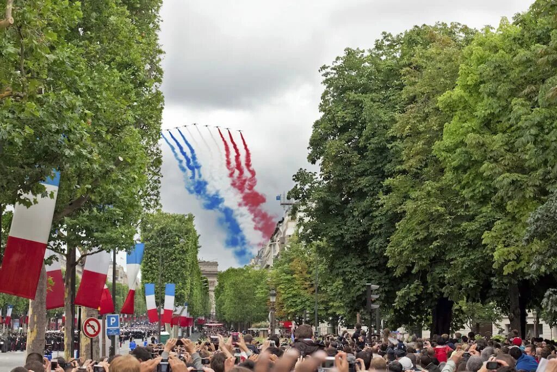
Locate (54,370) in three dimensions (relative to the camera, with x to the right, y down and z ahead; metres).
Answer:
(-2.78, 2.29, 11.56)

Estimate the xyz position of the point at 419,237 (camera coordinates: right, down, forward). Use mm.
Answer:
(5435, 1976, 35969)

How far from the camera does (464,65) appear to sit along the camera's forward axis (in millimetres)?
34000

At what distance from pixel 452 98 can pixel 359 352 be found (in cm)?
2243

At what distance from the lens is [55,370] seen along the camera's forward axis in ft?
38.5

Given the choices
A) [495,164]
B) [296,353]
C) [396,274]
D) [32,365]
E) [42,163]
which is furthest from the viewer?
[396,274]

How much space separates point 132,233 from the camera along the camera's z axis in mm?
32906

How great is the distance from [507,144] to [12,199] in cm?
1844

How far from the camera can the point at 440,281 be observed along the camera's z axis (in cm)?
3725

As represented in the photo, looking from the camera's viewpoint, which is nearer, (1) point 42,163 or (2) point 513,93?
(1) point 42,163

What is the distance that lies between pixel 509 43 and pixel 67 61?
18050 millimetres

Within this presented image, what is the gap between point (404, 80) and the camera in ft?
138

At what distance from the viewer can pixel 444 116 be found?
3728 cm

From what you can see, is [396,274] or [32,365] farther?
[396,274]

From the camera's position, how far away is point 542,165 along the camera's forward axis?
29.4m

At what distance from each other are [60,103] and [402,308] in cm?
2688

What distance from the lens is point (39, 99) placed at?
17.7 meters

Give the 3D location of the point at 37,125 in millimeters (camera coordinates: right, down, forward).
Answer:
(-4599, -1154, 17781)

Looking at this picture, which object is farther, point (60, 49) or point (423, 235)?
point (423, 235)

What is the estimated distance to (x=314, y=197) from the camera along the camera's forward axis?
4344 cm

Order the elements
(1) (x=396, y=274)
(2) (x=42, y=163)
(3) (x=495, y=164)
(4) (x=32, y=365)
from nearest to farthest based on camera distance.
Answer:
(4) (x=32, y=365)
(2) (x=42, y=163)
(3) (x=495, y=164)
(1) (x=396, y=274)

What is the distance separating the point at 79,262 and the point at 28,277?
1925 centimetres

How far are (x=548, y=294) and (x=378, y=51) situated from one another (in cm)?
2301
